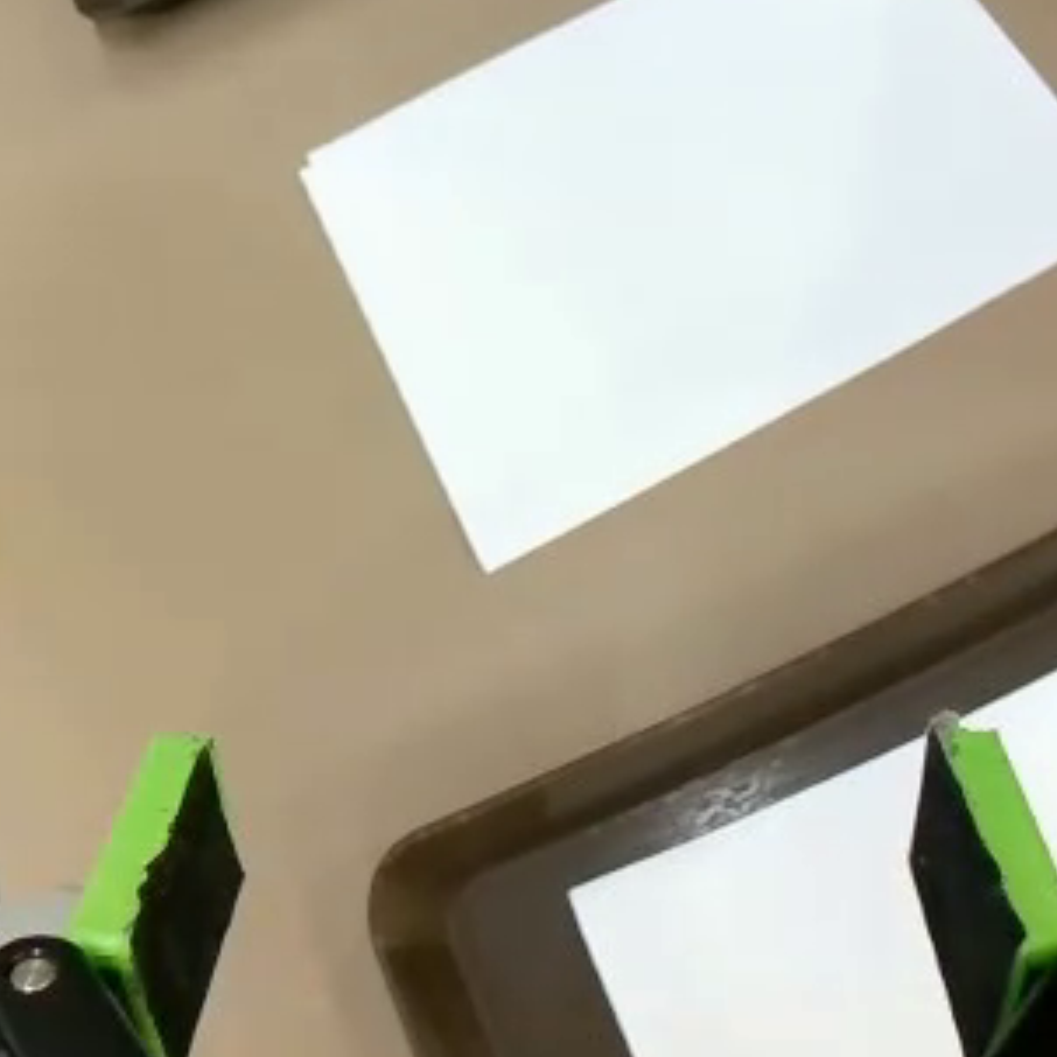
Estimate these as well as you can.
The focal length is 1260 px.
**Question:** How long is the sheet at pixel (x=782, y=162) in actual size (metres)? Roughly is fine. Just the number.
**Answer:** 0.30

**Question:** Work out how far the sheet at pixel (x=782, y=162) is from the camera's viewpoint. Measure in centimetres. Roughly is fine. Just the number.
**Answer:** 51

